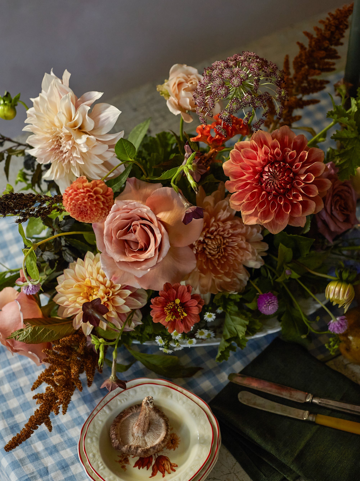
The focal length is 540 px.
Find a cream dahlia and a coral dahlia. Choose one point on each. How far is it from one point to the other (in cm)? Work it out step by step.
Cream dahlia: pixel (71, 132), depth ~ 52.0 cm
Coral dahlia: pixel (224, 246), depth ~ 54.7 cm
Offset in the image plane ~ 18.7 cm
Depth offset = 54.7 - 52.0 = 2.7 cm
Total distance = sqrt(offset in the image plane**2 + depth offset**2) = sqrt(18.7**2 + 2.7**2) = 18.9 cm
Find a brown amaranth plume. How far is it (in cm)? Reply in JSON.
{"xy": [310, 67], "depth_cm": 67.2}
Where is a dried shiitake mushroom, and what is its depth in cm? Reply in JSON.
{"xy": [140, 429], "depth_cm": 54.3}
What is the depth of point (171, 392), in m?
0.576
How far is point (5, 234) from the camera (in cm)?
78.5
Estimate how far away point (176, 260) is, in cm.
51.0
